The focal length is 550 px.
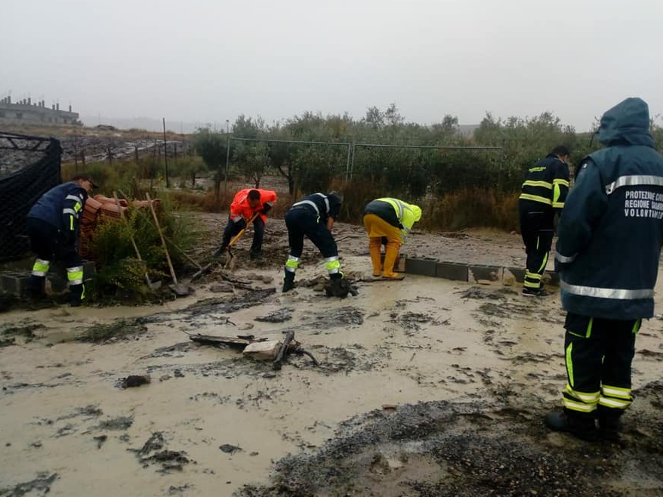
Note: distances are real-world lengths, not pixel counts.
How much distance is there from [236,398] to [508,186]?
1002cm

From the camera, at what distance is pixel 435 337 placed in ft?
17.6

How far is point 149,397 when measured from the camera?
401cm

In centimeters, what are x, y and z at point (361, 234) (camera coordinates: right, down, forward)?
(65, -30, 1187)

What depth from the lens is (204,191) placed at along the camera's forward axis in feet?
54.3

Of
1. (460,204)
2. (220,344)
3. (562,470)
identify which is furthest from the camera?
(460,204)

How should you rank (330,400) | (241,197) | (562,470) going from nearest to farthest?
1. (562,470)
2. (330,400)
3. (241,197)

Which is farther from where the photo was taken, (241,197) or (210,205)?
(210,205)

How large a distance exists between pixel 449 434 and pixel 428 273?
472 cm

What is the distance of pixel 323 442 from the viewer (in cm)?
337

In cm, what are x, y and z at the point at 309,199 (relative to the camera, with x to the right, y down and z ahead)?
(-30, -67, 743)

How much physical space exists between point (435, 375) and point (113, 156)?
27.0 m

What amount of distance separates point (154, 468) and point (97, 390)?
1.39 metres

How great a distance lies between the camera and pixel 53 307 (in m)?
6.81

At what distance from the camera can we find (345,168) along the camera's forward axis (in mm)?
14031

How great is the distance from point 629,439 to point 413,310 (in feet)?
10.4

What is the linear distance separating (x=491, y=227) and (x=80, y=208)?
8475 millimetres

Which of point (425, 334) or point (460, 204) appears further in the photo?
point (460, 204)

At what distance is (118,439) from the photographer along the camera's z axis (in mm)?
3395

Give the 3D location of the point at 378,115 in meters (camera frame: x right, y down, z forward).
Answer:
(2.68, -7.56, 31.02)

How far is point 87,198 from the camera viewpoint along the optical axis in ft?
25.0

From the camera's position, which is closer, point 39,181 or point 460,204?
point 39,181

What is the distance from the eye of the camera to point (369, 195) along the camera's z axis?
13.2 meters
